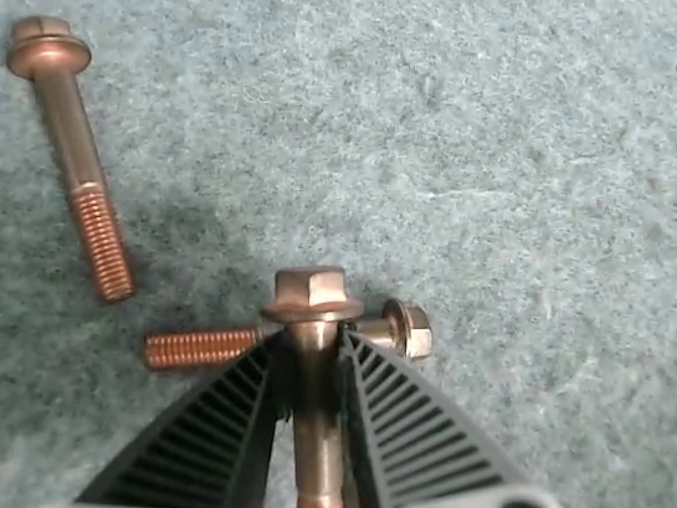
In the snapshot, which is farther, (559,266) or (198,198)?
(559,266)

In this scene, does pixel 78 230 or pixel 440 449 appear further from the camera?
pixel 78 230

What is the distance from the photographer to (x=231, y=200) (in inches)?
6.32

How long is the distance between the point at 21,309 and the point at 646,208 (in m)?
0.205

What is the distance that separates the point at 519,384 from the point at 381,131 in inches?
3.56

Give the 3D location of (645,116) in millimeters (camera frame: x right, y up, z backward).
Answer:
(120, 54, -221)

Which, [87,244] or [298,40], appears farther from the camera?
[298,40]

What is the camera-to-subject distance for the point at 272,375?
0.363ft

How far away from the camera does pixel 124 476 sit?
0.273 feet

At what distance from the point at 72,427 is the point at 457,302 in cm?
11.1

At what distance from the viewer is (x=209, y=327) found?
0.487 ft

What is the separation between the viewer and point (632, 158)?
0.698 ft

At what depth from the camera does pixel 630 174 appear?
21.0 cm

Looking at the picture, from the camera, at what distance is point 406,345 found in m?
0.149

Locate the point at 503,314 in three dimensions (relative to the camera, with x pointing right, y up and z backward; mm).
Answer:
(52, -19, -177)

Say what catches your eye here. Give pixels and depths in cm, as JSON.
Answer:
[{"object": "bolt", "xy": [312, 338], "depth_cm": 11.6}]

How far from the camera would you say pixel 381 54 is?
7.55 inches

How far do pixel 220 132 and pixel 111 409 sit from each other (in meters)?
0.082
